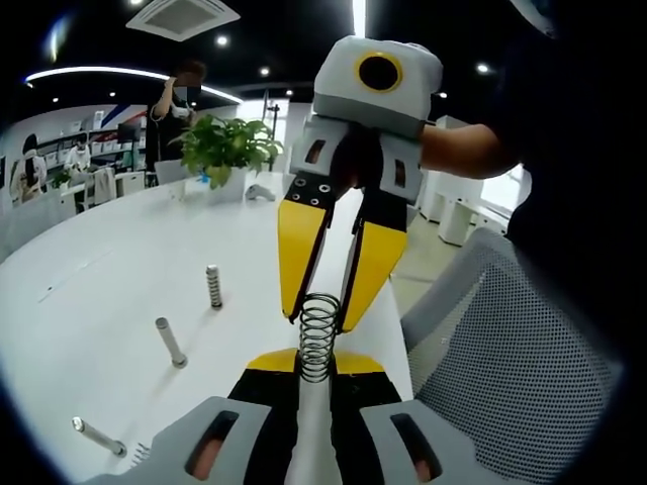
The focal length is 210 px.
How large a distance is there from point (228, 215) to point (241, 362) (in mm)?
480

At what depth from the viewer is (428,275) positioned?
213.9cm

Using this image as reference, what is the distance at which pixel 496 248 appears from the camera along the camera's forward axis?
0.180m

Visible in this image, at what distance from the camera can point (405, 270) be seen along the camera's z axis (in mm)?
2198

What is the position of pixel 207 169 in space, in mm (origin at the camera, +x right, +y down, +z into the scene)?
(-374, -268, 605)

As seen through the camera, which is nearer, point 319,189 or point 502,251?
point 319,189

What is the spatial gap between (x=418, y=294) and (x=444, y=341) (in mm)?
1774

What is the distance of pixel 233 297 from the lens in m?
0.264

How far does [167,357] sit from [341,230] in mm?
476

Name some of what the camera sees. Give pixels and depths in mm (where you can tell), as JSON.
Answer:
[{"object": "standing pin", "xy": [214, 287], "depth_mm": 229}, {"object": "spring", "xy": [316, 333]}]

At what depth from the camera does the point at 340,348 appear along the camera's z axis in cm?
21.2

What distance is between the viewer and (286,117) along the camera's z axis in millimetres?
4523

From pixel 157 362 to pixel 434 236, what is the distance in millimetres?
4015

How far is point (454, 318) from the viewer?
0.210 metres

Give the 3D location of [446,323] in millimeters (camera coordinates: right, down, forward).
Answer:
(156, 91, 220)

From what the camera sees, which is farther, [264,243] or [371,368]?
[264,243]

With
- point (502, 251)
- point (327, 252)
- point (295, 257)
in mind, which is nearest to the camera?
point (295, 257)

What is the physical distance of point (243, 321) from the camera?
0.746 feet
